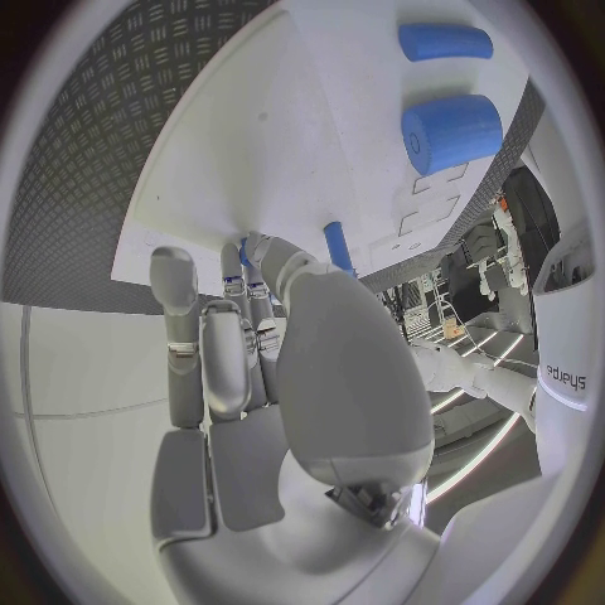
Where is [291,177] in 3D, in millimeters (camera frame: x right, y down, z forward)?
(-3, -64, 98)

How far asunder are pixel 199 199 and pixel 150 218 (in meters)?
0.039

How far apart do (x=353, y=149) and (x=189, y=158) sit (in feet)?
0.314

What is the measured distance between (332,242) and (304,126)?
8.1 centimetres

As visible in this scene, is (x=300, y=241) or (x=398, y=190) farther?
(x=300, y=241)

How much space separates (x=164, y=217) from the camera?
0.090 metres

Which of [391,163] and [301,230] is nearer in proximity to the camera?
[391,163]

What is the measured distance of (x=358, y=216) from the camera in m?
0.152

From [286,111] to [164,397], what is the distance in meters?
1.195

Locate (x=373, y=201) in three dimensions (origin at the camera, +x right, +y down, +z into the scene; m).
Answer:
(0.069, -0.072, 0.134)

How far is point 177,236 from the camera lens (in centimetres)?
10.9

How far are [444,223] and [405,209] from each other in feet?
0.464

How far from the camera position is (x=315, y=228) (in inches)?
6.14

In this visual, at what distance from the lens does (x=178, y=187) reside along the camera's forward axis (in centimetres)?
7.8

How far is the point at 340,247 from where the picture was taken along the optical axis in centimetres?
13.6

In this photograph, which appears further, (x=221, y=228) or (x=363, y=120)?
(x=221, y=228)

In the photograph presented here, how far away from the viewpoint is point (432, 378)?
0.345 metres

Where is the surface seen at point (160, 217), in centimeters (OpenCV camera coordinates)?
(-9.3, -4.6, 8.8)

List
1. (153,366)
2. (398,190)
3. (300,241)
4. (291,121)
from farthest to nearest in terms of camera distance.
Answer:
1. (153,366)
2. (300,241)
3. (398,190)
4. (291,121)

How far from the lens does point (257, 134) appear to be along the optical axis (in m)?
0.069

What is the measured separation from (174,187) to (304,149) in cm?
7.8

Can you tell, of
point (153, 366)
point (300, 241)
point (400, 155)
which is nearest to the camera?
point (400, 155)

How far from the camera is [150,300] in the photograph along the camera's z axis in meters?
0.204
